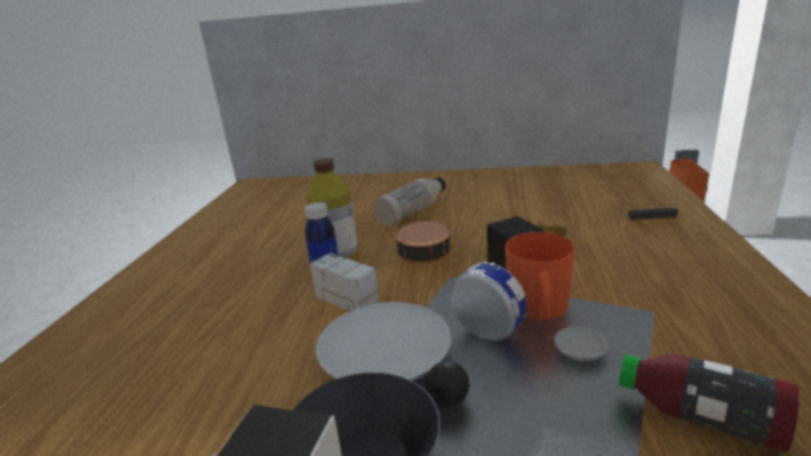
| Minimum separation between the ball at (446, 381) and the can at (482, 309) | 7.8 centimetres |
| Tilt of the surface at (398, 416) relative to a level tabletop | 52° |
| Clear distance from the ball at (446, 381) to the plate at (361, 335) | 0.9 centimetres |
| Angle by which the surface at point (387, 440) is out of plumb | 90° |
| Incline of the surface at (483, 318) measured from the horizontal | 90° |
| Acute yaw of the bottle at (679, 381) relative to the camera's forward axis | 55° |
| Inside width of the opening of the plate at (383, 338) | 14.8 centimetres |
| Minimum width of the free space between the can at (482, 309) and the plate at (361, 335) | 1.5 centimetres |
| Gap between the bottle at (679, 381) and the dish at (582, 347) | 3.5 centimetres |
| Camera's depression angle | 24° |
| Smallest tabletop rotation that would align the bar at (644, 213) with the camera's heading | 86° |
